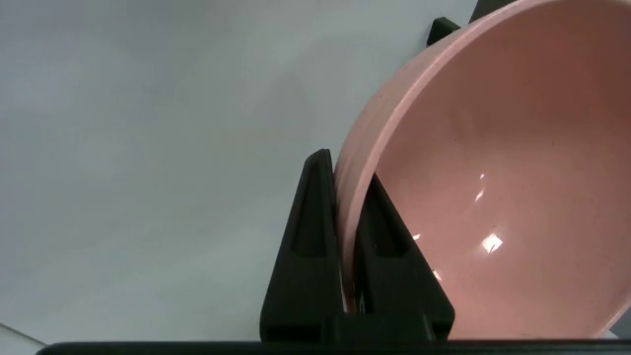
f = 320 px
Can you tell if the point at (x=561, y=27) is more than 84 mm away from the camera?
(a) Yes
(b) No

(a) Yes

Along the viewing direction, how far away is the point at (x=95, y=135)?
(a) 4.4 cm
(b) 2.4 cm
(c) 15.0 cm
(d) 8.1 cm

(c) 15.0 cm

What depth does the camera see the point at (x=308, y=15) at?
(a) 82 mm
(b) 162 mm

(b) 162 mm

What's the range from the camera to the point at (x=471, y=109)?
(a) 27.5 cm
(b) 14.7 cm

(b) 14.7 cm

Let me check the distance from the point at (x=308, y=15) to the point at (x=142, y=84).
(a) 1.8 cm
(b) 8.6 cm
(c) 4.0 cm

(b) 8.6 cm

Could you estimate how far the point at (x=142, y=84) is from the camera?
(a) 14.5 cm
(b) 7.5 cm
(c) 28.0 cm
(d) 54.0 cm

(a) 14.5 cm

